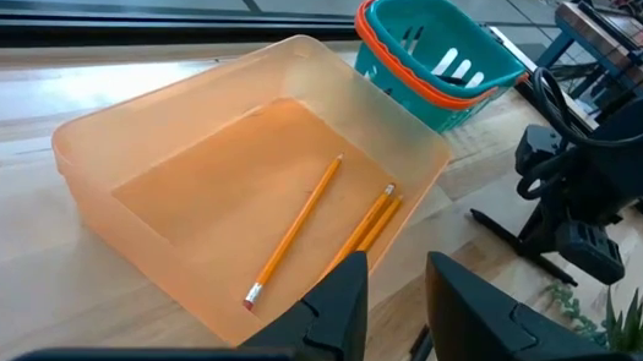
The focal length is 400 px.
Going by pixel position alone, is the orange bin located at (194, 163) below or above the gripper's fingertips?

above

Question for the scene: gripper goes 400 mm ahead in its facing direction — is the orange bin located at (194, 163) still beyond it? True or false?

false

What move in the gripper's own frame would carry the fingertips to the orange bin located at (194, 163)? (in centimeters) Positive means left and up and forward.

[14.9, -2.3, 21.1]

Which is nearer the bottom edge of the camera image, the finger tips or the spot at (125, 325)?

the spot at (125, 325)

